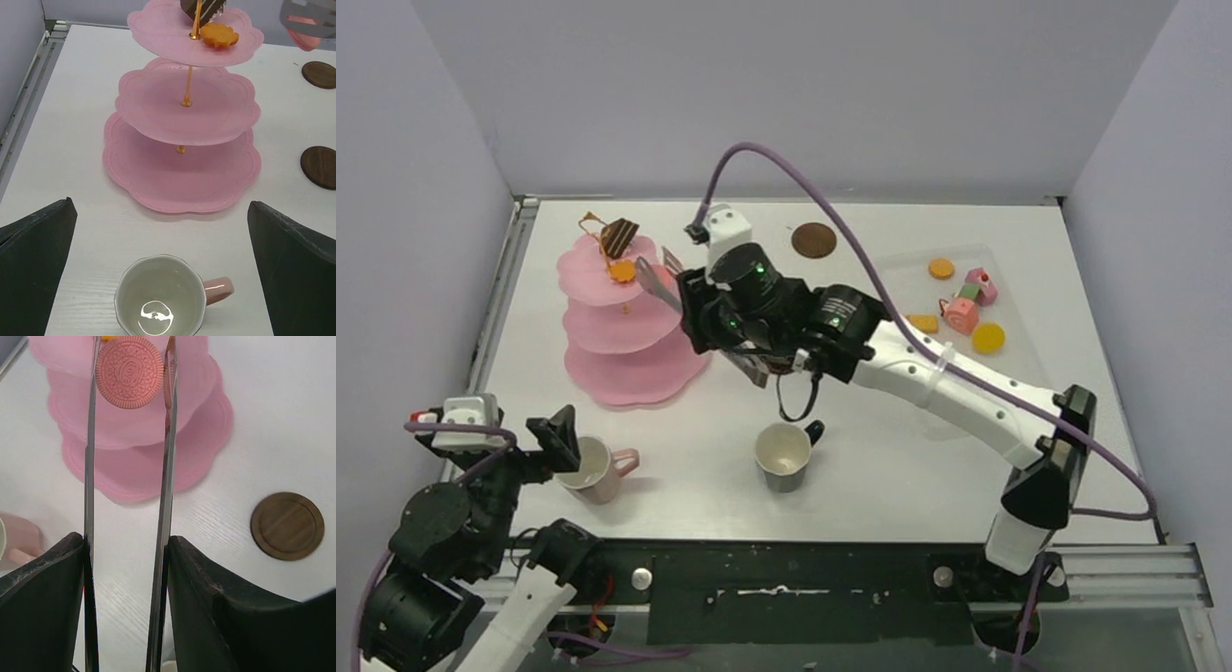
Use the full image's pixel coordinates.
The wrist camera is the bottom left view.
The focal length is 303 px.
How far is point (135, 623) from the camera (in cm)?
41.4
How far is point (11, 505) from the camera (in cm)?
48.4
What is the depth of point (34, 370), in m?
0.519
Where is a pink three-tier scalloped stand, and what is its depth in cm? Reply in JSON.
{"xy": [138, 468], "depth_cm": 44.4}
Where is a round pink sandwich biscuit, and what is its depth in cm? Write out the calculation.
Location: (130, 371)
Edges: (96, 372), (163, 372)
Size in pixels = 163 - 96 = 67 px
Real size ≈ 3.3 cm
Depth = focal length × real size / size in pixels = 303 × 3.3 / 67 = 14.9 cm
